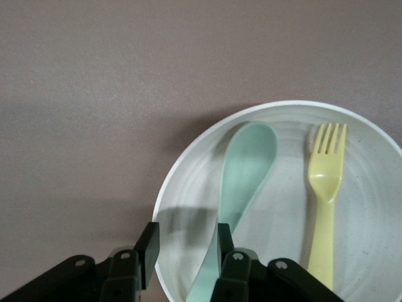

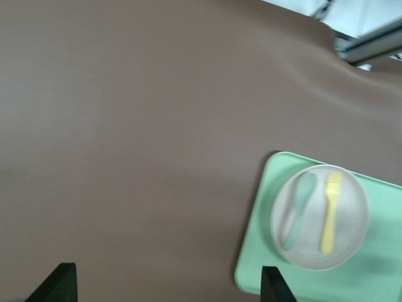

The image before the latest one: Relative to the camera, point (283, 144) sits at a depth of 18.9 cm.
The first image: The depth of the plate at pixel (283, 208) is 19.6 cm.
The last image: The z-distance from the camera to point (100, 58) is 50.6 cm.
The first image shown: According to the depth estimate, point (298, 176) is 19.3 cm from the camera.
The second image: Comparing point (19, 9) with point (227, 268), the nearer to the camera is point (19, 9).
